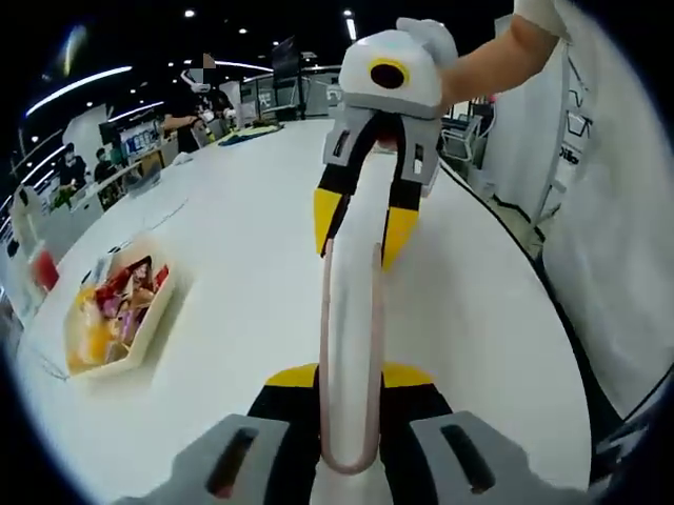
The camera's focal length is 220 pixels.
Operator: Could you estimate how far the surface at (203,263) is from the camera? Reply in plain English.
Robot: From the lens, the surface at (203,263) is about 0.228m away.
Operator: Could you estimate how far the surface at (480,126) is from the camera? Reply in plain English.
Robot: From the lens, the surface at (480,126) is about 1.963m away.
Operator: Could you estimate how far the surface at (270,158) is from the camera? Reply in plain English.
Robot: From the lens, the surface at (270,158) is about 0.558m away.
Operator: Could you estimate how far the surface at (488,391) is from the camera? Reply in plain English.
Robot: From the lens, the surface at (488,391) is about 0.118m away.
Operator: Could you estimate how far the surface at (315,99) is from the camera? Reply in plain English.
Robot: From the lens, the surface at (315,99) is about 4.836m away.
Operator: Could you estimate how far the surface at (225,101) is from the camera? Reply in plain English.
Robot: From the lens, the surface at (225,101) is about 1.121m away.
